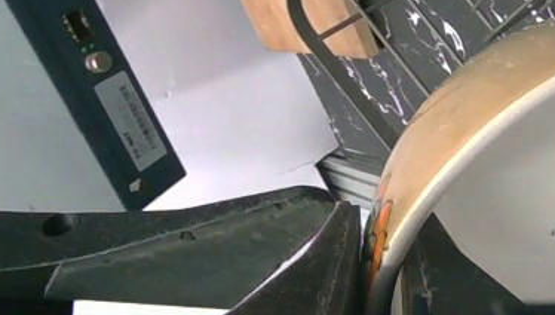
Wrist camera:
depth of the spot at pixel column 36, row 187
A rough figure will do. Reply in plain English.

About 397 mm from the camera.

Can you tell how far the spot at pixel column 3, row 86 is from the camera? A rough figure will do. Reply in plain English.

About 353 mm.

How far does the spot at pixel column 425, row 58 lie from the point of view of this shot? A rough figure will do. Reply in plain English.

It's 492 mm away.

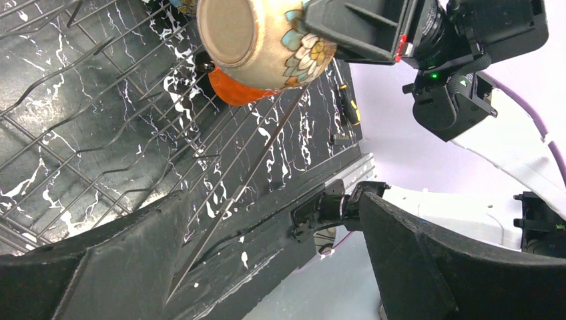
depth of the spot at pixel column 324, row 225
A rough figure will do. Reply in plain English.

About 590 mm from the camera.

Can you tell how far the spot at pixel column 160, row 62 is from the camera? A rough figure will do. Reply in plain English.

About 369 mm.

How far does the spot at pixel column 279, row 235 lie from the point of view of this shot? A rough figure will do. Reply in plain English.

It's 530 mm away.

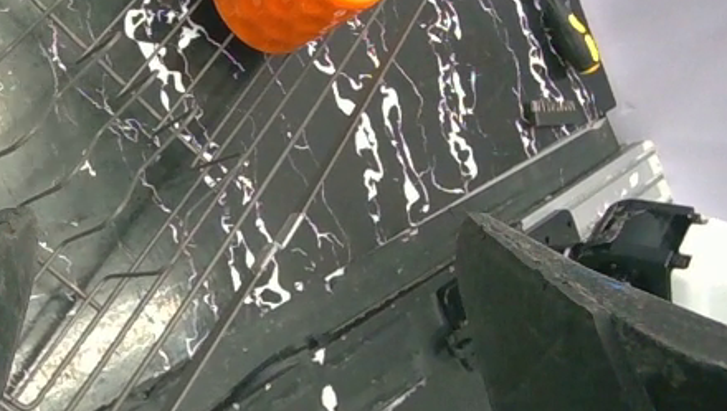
depth of the spot at pixel column 397, row 218
A rough figure will do. Reply in plain English.

About 571 mm from the camera.

Can you tell how far the spot at pixel column 625, row 410 is from the camera? A rough figure will do. Reply in plain English.

About 90 mm.

How far does the spot at pixel column 407, row 246 lie from the point of view of this shot? A rough figure will do. Reply in plain English.

It's 579 mm away.

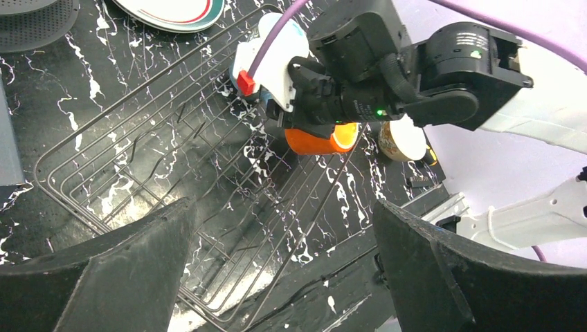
depth of the spot at pixel column 432, row 59
A rough figure will do. Reply in plain English.

About 249 mm from the camera.

Can you tell how far the spot at pixel column 405, row 252 is from the camera? A rough figure will do. Reply in plain English.

About 109 mm.

How far does the spot at pixel column 444, row 64 lie from the point of view of this shot? A rough figure will do. Reply in plain English.

It's 238 mm away.

